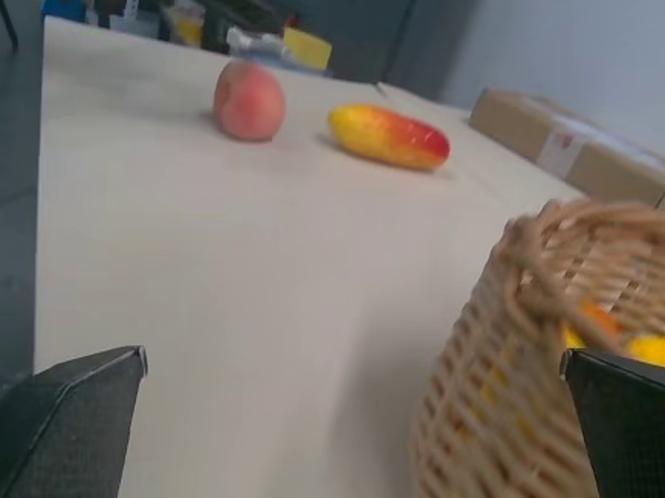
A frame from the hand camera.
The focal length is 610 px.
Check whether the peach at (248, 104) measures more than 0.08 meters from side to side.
no
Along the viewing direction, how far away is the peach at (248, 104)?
44.9 centimeters
